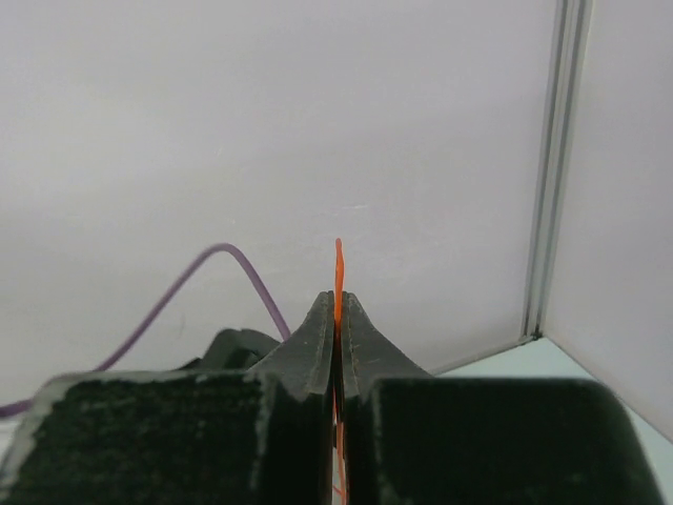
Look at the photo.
farther one between the point at (144, 464) and the point at (101, 168): the point at (101, 168)
depth reading for the point at (474, 230): 0.669 m
point-to-point distance the point at (88, 97)–the point at (170, 254): 0.204 m
the point at (88, 97) z distance from camera: 0.439 m
depth of the point at (170, 254): 0.545 m
